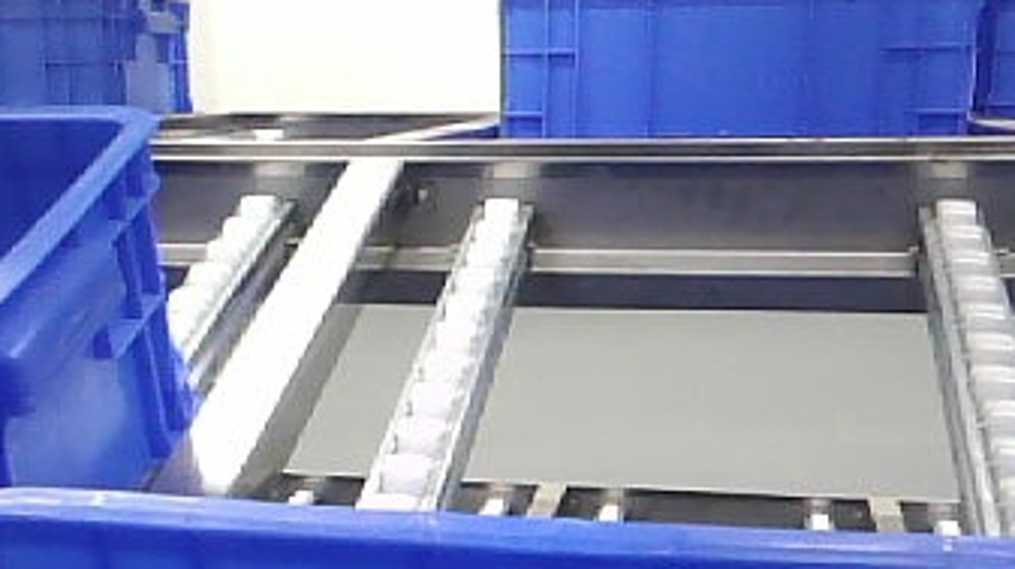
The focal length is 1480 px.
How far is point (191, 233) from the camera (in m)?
1.108
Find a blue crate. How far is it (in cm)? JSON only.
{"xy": [823, 43], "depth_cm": 136.9}
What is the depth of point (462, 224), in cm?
107.6
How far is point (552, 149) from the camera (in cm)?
106.2
